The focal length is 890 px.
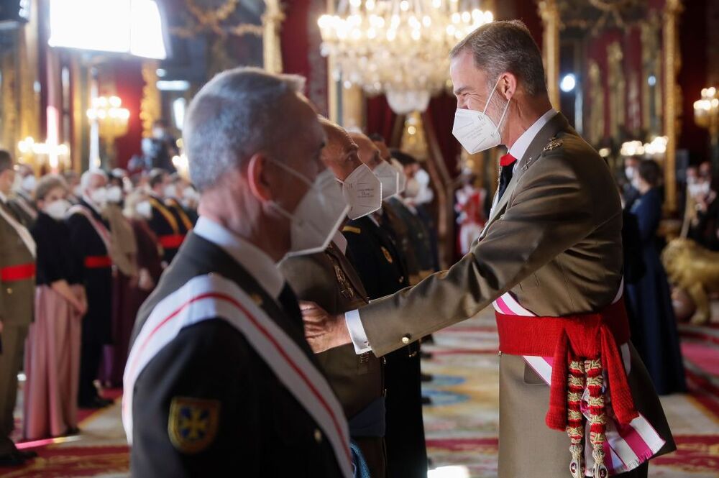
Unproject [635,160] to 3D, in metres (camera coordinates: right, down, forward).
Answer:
(2.51, -0.71, 8.06)

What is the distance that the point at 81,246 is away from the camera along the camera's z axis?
6.10 m

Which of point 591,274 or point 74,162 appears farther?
point 74,162

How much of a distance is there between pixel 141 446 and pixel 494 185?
12256 millimetres

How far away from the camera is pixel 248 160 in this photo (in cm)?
123

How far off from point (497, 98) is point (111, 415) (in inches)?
177

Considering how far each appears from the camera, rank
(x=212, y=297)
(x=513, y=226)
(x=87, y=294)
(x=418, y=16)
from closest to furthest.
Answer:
(x=212, y=297), (x=513, y=226), (x=87, y=294), (x=418, y=16)

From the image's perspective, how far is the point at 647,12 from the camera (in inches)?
534

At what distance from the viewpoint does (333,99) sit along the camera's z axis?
12930 millimetres

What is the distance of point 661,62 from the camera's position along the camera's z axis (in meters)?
13.3

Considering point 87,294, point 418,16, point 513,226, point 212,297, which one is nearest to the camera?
point 212,297

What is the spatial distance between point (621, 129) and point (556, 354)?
1277 cm

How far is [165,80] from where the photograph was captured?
13.4 m

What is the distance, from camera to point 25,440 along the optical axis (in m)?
5.18

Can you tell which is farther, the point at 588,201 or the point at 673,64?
the point at 673,64

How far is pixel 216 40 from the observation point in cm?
1314

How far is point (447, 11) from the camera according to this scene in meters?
10.4

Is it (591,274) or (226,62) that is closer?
(591,274)

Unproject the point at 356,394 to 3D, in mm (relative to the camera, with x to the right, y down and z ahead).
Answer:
(-6, 398, 2270)

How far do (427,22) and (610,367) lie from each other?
320 inches

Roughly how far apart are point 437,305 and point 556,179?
1.28 ft

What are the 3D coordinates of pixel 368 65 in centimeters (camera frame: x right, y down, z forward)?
(10, -199, 1019)

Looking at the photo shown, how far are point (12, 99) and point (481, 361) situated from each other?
5698 mm
